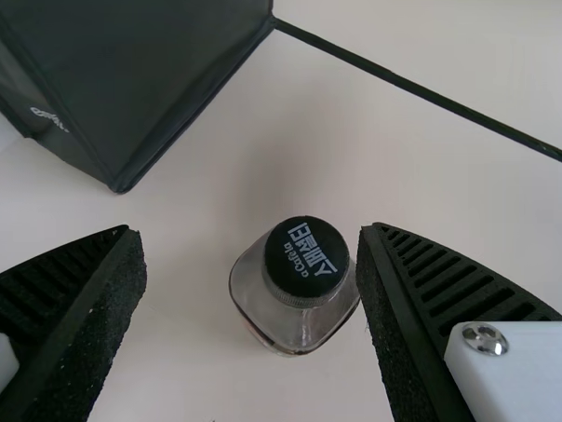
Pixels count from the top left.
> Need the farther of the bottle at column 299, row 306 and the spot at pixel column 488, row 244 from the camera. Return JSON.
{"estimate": "spot at pixel column 488, row 244"}
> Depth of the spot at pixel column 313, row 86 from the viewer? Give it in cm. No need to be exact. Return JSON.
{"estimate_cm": 41}
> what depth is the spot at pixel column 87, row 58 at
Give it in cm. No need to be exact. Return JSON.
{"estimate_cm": 23}
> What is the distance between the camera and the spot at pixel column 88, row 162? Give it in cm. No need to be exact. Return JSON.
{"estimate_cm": 32}
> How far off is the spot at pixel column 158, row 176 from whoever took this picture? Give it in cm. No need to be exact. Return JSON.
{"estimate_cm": 35}
